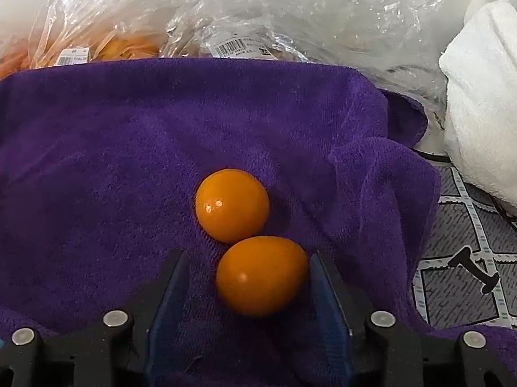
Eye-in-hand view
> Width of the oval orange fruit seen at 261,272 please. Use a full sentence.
The oval orange fruit seen at 261,272 has a width of 1.3 inches.
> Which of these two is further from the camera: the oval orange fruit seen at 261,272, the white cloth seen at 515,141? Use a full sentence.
Looking at the oval orange fruit seen at 261,272 and the white cloth seen at 515,141, the one further back is the white cloth.
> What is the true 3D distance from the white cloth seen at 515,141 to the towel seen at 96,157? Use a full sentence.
The towel seen at 96,157 lies at a distance from the white cloth seen at 515,141 of about 10.3 inches.
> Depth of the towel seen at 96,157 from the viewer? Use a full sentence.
From the viewpoint of this photo, the towel seen at 96,157 is 7.8 inches away.
